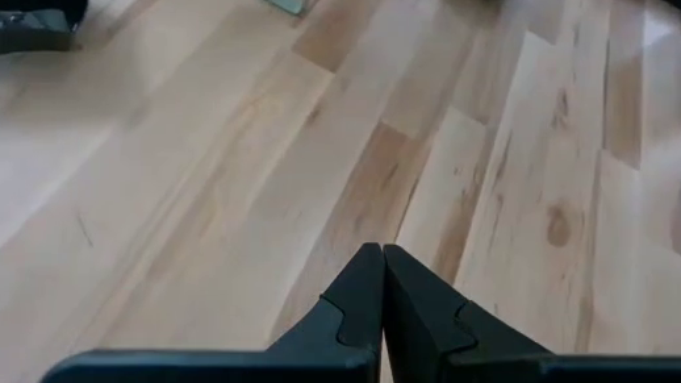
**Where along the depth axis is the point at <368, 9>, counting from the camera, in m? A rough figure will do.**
0.36m

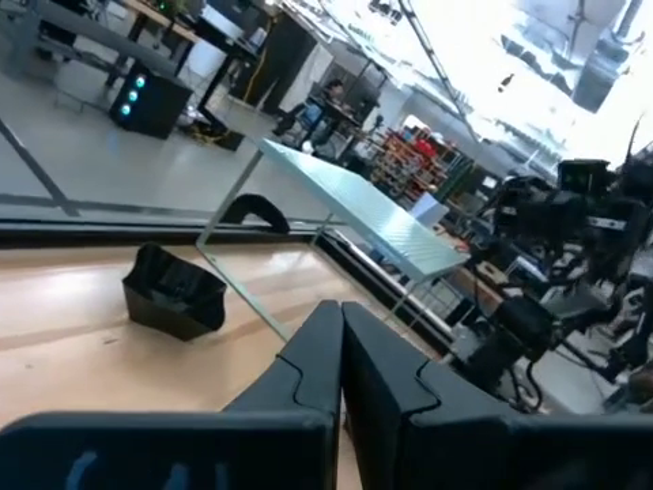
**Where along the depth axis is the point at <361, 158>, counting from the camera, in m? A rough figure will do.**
4.47m

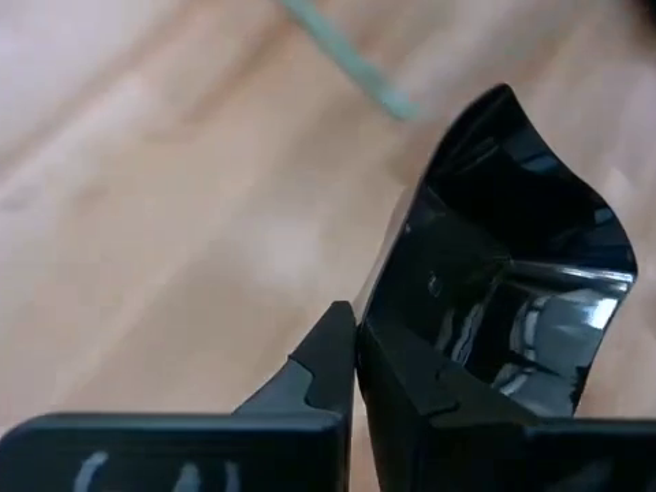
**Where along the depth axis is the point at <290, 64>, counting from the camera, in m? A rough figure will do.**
0.27m

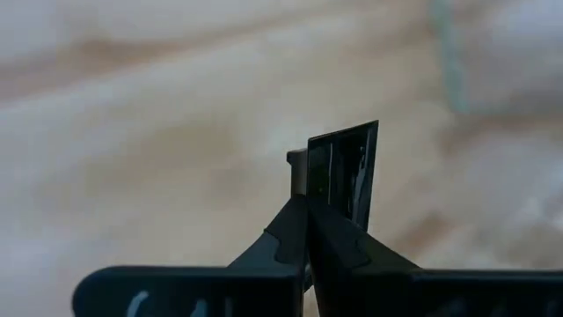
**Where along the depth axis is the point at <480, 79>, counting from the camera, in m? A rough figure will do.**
0.32m

